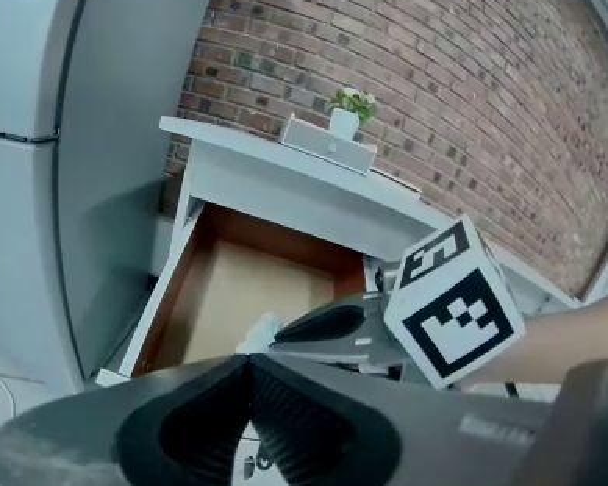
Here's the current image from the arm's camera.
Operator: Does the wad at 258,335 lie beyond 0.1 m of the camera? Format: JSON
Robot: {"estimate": true}
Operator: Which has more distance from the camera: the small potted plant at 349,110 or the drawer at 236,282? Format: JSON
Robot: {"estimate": "small potted plant"}
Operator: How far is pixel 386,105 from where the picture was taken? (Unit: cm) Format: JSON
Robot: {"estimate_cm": 73}
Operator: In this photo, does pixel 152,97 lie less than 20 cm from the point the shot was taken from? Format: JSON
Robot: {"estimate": false}
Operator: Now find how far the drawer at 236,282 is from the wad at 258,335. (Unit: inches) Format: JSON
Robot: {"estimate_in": 7}
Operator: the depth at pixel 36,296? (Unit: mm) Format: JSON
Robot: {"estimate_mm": 226}
